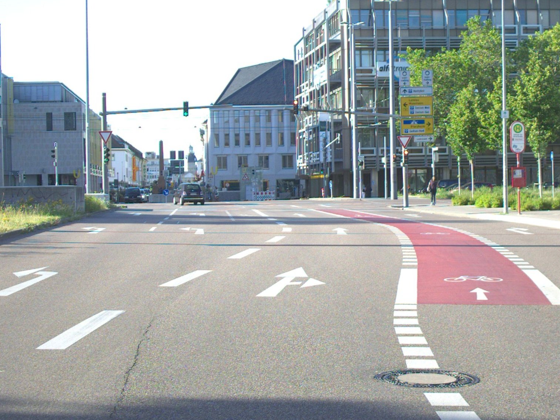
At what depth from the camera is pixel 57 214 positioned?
3851 centimetres

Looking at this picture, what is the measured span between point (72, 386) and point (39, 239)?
18.9 meters

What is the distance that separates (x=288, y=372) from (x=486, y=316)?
4077 millimetres

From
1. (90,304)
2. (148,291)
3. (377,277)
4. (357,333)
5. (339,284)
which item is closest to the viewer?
(357,333)

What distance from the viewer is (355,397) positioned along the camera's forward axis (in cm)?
879

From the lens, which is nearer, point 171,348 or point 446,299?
point 171,348

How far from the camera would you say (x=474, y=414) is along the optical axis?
825 cm

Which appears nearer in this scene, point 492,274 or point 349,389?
point 349,389

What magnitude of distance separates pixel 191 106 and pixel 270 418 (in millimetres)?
62565

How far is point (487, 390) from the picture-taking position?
9.20 m

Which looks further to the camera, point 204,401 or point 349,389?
point 349,389

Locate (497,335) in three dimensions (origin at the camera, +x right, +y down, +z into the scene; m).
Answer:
(2.04, 1.17, 11.88)

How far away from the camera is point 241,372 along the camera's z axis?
9.71m

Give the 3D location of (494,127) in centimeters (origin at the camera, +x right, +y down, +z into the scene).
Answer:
(1051, -402, 6219)

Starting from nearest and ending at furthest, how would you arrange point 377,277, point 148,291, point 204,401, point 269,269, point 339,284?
point 204,401, point 148,291, point 339,284, point 377,277, point 269,269

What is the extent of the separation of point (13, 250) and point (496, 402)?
1661 centimetres

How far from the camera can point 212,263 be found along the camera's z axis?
20955 mm

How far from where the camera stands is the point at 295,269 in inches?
771

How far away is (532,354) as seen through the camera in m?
10.9

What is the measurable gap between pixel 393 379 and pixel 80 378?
235cm

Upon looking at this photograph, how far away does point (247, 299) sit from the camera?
49.4 ft

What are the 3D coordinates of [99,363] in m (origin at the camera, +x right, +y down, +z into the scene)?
(-1.44, 1.22, 10.15)

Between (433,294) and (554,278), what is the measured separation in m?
2.77
